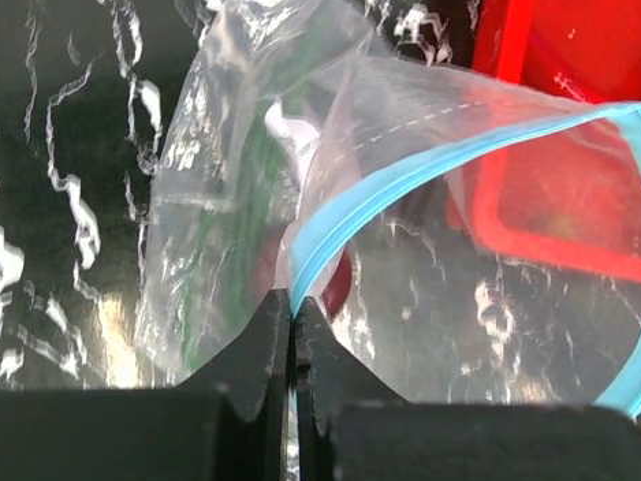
Which lies at the greater depth: the point at x=12, y=377 or the point at x=570, y=394?
My answer is the point at x=570, y=394.

What's the depth of the point at x=108, y=276 in this frame? Give it in inches. A rough figure will do.
Estimated at 13 inches.

Straight-line distance, the point at x=108, y=276 to the point at x=237, y=110? Give it in inches. A rough figure will do.
approx 5 inches

Are the camera and the point at x=75, y=211 separated by more than 20 inches? Answer yes or no.
No

the point at x=101, y=373 further than 17 inches from cam
Answer yes or no.
No

what is distance of the point at x=286, y=8 to the camera
Give it in inches. A rough figure will do.
13 inches from the camera.

What's the distance to the point at x=237, y=110 from the camera position? Give it in inches. A rough figure will do.
The point at x=237, y=110 sits about 13 inches away.

